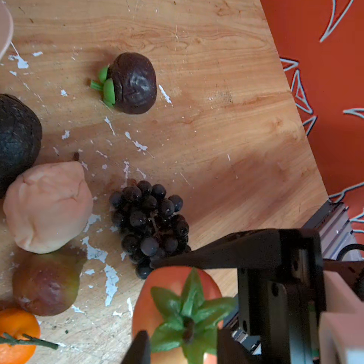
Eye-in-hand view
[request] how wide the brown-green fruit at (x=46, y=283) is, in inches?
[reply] 2.0 in
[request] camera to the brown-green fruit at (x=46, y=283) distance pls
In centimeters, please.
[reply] 19.1 cm
